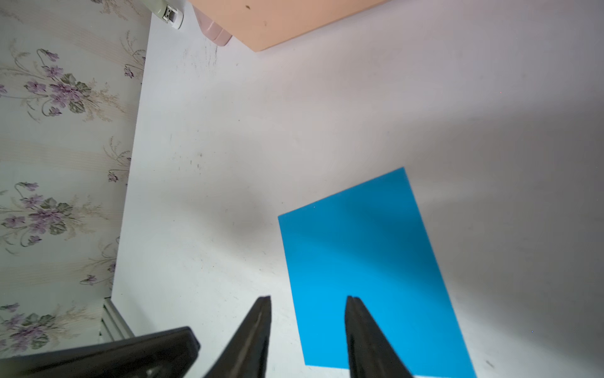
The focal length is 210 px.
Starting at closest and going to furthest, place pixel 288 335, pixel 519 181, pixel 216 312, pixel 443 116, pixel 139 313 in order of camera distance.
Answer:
1. pixel 519 181
2. pixel 443 116
3. pixel 288 335
4. pixel 216 312
5. pixel 139 313

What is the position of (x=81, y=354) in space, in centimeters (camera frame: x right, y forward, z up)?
(-9.2, 8.7, -6.4)

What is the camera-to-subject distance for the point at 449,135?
5.16 inches

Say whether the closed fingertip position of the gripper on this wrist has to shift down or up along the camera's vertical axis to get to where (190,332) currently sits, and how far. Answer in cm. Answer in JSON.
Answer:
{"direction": "down", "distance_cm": 1.9}

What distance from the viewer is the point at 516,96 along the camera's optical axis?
0.377ft

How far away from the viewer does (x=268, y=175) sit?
0.218 m

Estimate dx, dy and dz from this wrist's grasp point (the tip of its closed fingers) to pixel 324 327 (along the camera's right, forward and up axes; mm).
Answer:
(16, 71, -51)

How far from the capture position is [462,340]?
11.8 cm

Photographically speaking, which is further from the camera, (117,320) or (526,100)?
(117,320)

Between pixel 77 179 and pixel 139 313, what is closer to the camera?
pixel 139 313

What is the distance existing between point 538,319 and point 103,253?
692 millimetres

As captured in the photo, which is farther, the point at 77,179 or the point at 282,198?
the point at 77,179

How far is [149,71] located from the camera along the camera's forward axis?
45.4cm

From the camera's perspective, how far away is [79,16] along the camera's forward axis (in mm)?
426

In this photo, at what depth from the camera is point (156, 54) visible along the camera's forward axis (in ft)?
1.437

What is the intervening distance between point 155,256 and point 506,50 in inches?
18.47

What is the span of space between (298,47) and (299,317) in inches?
9.29

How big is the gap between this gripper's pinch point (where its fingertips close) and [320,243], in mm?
82

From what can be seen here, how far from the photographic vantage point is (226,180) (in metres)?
0.259

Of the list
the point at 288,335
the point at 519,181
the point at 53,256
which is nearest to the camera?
the point at 519,181

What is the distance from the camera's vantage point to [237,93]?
0.263m

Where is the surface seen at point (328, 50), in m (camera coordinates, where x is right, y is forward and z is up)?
(0.022, 0.190, 0.115)

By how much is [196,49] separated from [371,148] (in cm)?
33.5

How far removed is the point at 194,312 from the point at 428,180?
30.2 cm

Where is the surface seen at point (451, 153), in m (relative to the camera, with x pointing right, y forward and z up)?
(0.090, 0.130, 0.019)

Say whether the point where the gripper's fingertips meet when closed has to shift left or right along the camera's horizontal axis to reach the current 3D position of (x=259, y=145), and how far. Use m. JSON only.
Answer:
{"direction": "left", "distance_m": 0.048}

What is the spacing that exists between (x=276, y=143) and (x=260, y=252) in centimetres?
10.4
